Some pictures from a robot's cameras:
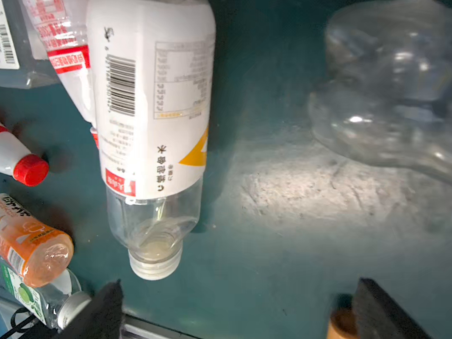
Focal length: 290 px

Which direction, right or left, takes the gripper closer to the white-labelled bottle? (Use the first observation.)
Left.
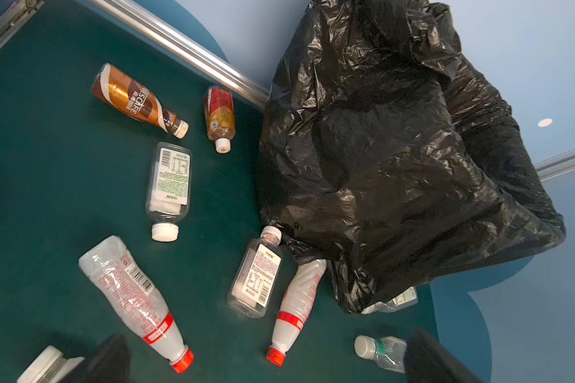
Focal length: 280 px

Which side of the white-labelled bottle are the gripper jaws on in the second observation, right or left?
Right.
